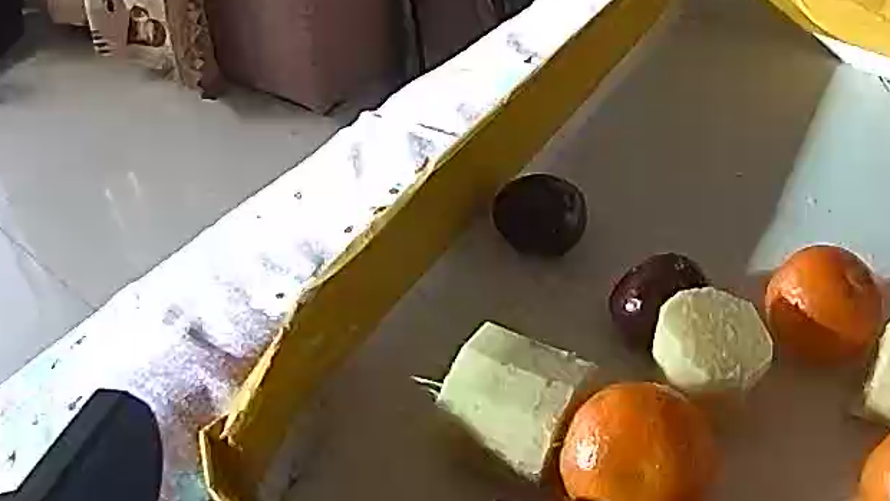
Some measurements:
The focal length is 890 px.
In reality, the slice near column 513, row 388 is 3.1 cm wide.
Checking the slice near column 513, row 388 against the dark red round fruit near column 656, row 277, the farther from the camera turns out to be the dark red round fruit.
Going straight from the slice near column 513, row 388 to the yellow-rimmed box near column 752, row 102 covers 18.9 cm.
